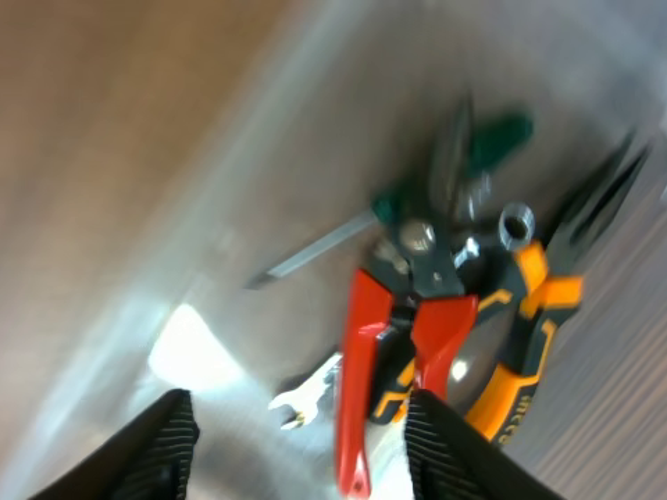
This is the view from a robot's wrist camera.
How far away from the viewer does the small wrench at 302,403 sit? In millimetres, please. Roughly 215 millimetres.
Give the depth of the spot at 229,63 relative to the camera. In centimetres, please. Roughly 17.9 centimetres.
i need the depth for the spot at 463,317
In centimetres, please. Roughly 17.4 centimetres.
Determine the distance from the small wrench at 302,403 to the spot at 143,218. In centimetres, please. Roughly 11.3 centimetres.
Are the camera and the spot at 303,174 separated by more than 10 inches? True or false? False.
